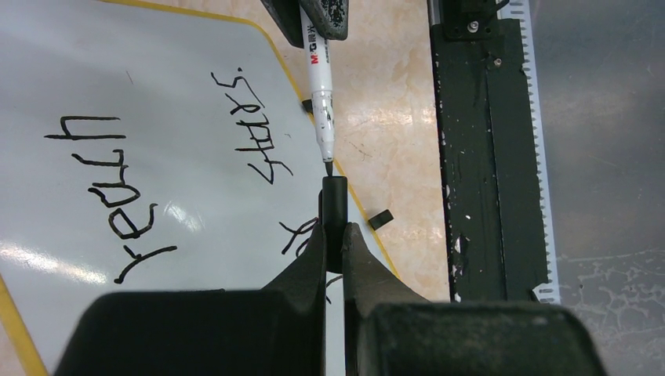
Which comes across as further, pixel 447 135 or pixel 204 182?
pixel 447 135

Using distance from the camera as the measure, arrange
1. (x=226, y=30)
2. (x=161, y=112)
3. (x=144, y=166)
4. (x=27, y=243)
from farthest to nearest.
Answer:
(x=226, y=30)
(x=161, y=112)
(x=144, y=166)
(x=27, y=243)

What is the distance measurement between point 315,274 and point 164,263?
15.6cm

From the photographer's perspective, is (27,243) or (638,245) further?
(638,245)

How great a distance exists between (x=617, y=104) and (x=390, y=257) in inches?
13.95

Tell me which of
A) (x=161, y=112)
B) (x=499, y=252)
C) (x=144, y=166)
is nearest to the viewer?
(x=144, y=166)

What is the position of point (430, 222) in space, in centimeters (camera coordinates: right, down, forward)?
(11.0, 4.1, 40.1)

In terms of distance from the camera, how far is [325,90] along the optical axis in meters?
0.138

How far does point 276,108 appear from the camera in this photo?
33.7cm

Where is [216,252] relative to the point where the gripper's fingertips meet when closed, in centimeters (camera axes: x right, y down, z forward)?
(-8.3, 2.5, 8.2)

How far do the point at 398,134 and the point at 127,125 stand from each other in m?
0.283

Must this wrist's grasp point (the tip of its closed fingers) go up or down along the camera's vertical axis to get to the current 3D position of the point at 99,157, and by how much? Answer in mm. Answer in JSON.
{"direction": "up", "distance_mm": 38}

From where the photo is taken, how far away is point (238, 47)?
33.4 cm

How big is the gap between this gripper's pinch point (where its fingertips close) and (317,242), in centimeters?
3.5

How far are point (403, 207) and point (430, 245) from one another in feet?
0.178

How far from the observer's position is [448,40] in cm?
42.1

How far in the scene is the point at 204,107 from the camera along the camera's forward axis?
0.275 m

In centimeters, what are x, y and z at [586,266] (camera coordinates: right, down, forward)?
(30.1, 9.5, 40.6)

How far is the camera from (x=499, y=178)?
40.7cm

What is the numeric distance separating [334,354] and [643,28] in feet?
1.961

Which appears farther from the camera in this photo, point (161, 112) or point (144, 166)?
point (161, 112)

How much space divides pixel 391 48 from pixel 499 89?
0.143m

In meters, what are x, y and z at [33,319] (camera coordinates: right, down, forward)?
(-0.141, 0.061, 0.155)

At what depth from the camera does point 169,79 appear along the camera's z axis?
0.859ft

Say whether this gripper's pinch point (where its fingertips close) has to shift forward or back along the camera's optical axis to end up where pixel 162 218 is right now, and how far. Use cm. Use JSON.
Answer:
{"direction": "forward", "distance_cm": 6.6}

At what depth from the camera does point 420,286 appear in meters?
0.393

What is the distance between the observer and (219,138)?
0.895 ft
